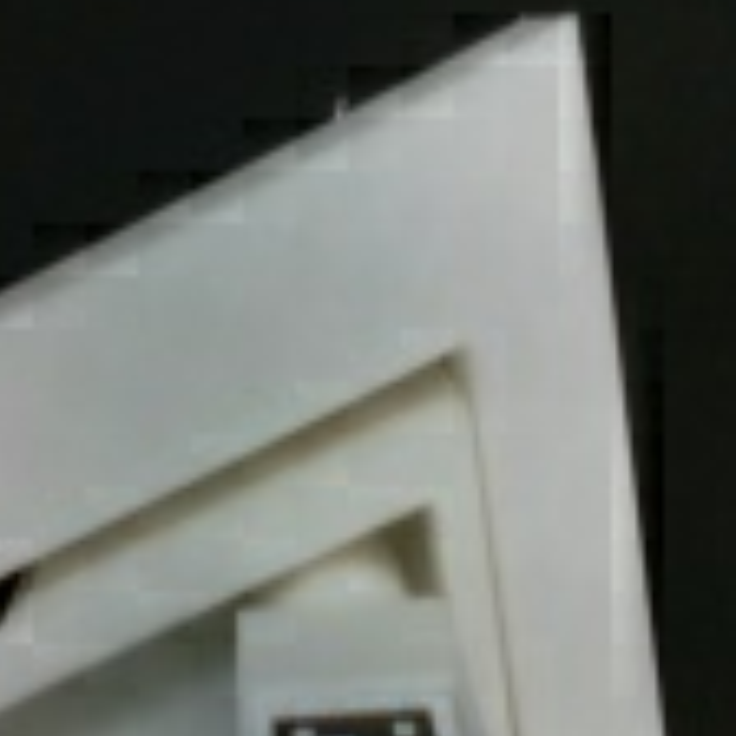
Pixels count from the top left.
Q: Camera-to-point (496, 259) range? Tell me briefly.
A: It's roughly 14.3 centimetres from the lens.
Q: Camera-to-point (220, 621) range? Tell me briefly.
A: It's roughly 17.0 centimetres from the lens.
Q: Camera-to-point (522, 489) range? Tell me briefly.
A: It's roughly 14.7 centimetres from the lens.
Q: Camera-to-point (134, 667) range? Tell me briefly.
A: It's roughly 17.0 centimetres from the lens.
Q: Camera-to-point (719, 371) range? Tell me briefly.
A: It's roughly 17.9 centimetres from the lens.
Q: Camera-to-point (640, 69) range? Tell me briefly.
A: It's roughly 17.2 centimetres from the lens.
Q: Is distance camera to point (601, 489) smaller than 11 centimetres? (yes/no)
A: No.
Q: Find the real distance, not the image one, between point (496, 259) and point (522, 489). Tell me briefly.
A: It's about 1.9 centimetres.
